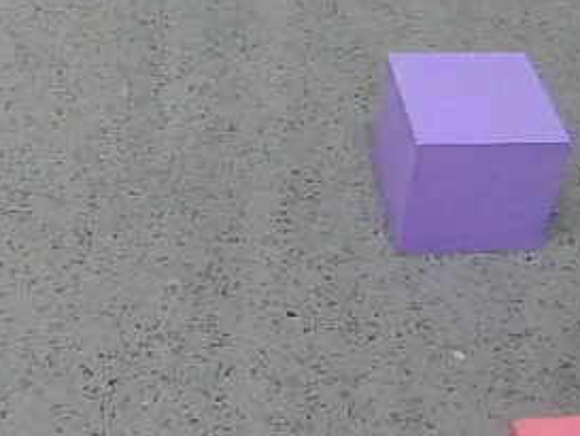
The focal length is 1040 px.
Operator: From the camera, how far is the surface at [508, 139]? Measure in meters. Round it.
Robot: Approximately 0.40 m.
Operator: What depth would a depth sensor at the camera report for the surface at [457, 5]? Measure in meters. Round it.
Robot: Approximately 0.58 m.
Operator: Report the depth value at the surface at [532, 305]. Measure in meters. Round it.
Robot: Approximately 0.42 m.
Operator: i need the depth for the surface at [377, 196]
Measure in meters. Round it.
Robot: Approximately 0.46 m.
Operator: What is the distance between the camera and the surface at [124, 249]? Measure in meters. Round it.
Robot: Approximately 0.43 m.
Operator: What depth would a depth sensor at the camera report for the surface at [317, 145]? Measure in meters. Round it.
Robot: Approximately 0.48 m.
